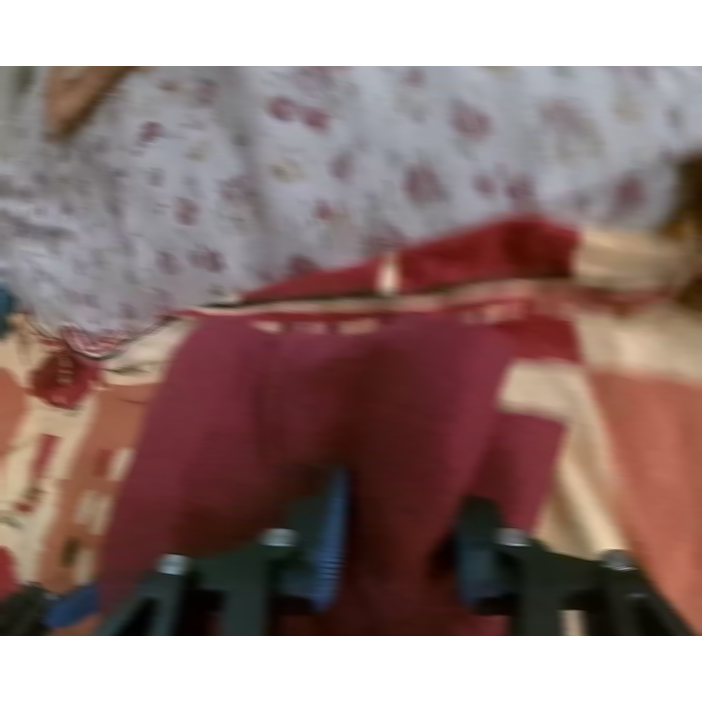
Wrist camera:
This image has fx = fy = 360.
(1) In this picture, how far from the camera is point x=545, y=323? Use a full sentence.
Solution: In this image, the depth of point x=545, y=323 is roughly 0.199 m.
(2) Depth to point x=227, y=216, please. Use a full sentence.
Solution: The distance between the camera and point x=227, y=216 comes out to 0.281 m.
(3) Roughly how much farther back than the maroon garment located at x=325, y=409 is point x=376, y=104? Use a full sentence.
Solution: Measured from the camera, point x=376, y=104 sits behind the maroon garment located at x=325, y=409 by 0.073 m.
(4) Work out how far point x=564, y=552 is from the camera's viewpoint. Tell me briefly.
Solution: The camera sees point x=564, y=552 at a depth of 0.110 m.
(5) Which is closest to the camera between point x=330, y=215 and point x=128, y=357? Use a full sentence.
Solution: Of point x=330, y=215 and point x=128, y=357, the shallower in depth is point x=330, y=215.
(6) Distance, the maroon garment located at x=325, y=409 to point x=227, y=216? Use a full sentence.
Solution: A string stretched from the maroon garment located at x=325, y=409 to point x=227, y=216 would measure 0.223 m.
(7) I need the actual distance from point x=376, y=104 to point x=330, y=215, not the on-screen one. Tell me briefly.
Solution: The 3D distance between point x=376, y=104 and point x=330, y=215 comes to 0.093 m.
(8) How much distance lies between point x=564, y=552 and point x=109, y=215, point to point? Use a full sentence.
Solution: A string stretched from point x=564, y=552 to point x=109, y=215 would measure 0.510 m.
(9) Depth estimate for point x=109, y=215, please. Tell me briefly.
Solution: The camera depth at point x=109, y=215 is 0.334 m.
